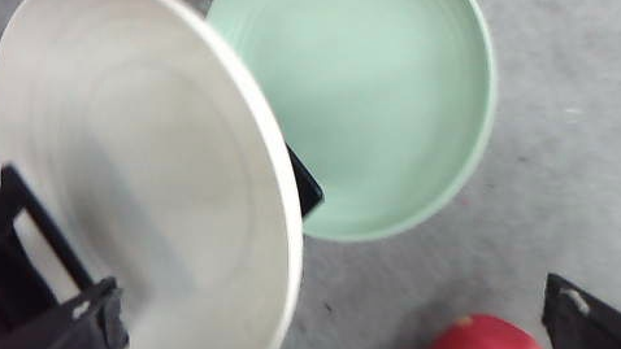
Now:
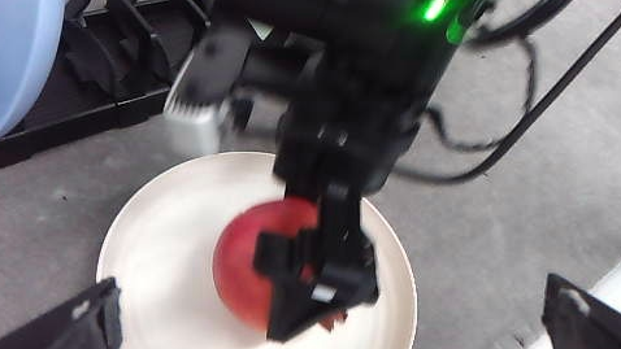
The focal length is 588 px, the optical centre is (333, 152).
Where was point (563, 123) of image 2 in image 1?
[601, 259]
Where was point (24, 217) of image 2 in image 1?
out of view
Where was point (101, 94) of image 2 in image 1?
out of view
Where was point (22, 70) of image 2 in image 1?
out of view
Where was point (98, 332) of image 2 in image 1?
on the gripper
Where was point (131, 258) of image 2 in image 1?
out of view
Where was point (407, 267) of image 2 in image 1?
out of view
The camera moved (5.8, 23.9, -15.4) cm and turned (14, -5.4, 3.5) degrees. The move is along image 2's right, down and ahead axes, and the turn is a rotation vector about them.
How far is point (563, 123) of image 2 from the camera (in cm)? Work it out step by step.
Match in image 1: (601, 259)
Lens distortion: small
Corrected for the turn = (601, 259) rotated by (-14, 5.4, -3.5) degrees = (708, 407)
Shift in y = 407 - 123 = 284 px
Pixels from centre = 407 - 152 = 255 px
Depth = (focal length * move down - pixels from centre * move ahead) / shift = (588 * 23.9 - 255 * (-15.4)) / 284 = (14053.2 - (-3927)) / 284 = 17980.2 / 284 = 63.3 cm
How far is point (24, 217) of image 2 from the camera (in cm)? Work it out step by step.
Match in image 1: out of view, so can't triangulate
Estimated depth ≈ 38.1 cm
